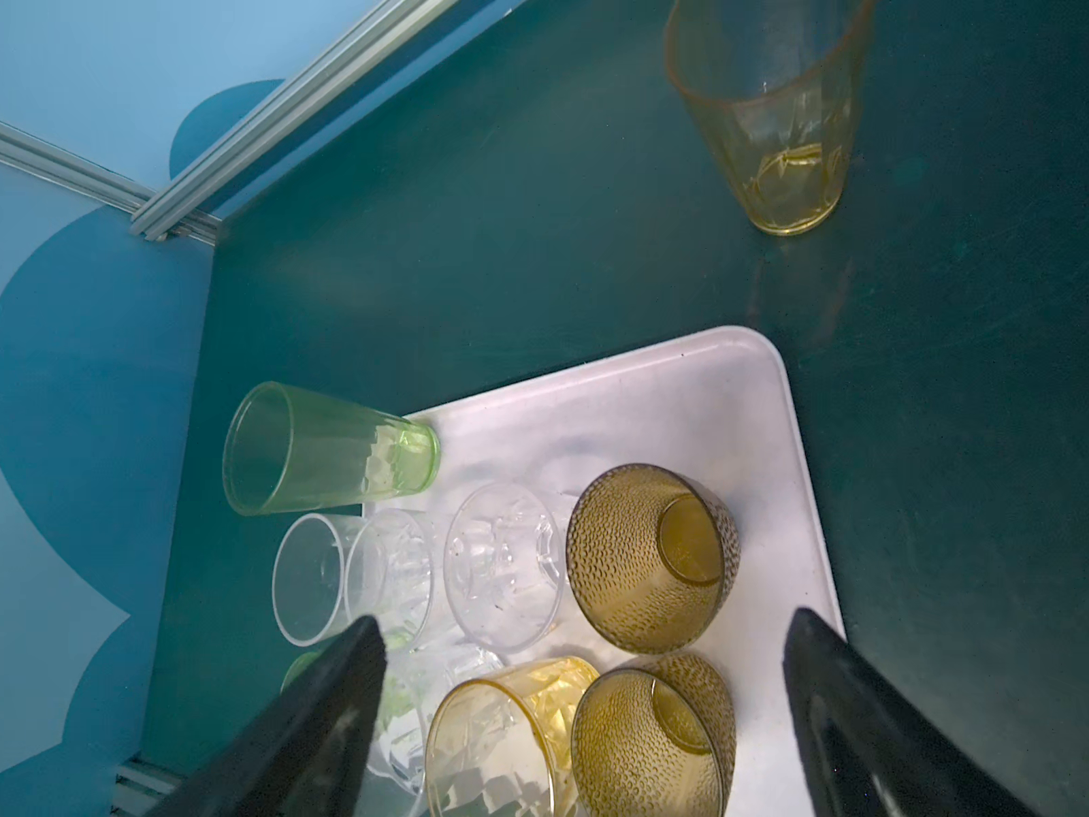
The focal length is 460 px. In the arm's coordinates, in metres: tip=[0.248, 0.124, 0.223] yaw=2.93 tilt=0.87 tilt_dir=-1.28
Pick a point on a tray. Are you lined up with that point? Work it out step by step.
Tray: pixel (686, 404)
Going straight down, the gripper lands at: (747, 568)
Offset right in the picture ≈ -0.030 m
Offset up in the picture ≈ 0.097 m
Picture right, in the arm's axes = (cos(yaw), sin(yaw)) = (cos(2.93), sin(2.93)) = (-0.978, 0.210)
Picture up, in the arm's axes = (-sin(yaw), cos(yaw)) = (-0.210, -0.978)
Move = offset right · picture right + offset up · picture up = -0.030 · (-0.978, 0.210) + 0.097 · (-0.210, -0.978) = (0.009, -0.101) m
Goal = tip + move = (0.248, 0.124) + (0.009, -0.101) = (0.257, 0.023) m
Distance to move = √(0.009² + (-0.101)²) = 0.101 m
Lined up (within 0.02 m)? 0.101 ≥ 0.02, so no
